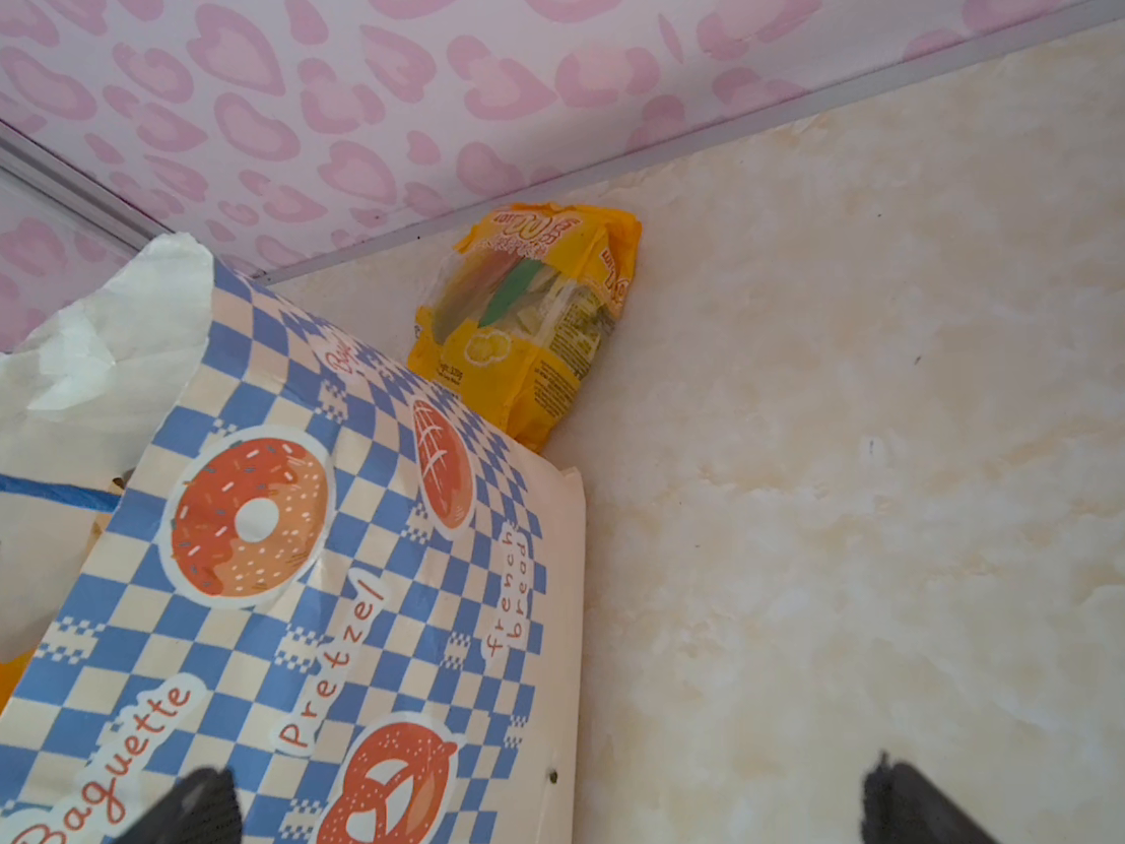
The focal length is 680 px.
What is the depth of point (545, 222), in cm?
46.1
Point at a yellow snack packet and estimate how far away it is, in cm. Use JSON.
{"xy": [520, 315], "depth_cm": 43.0}
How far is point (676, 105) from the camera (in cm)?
49.2
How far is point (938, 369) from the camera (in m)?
0.338
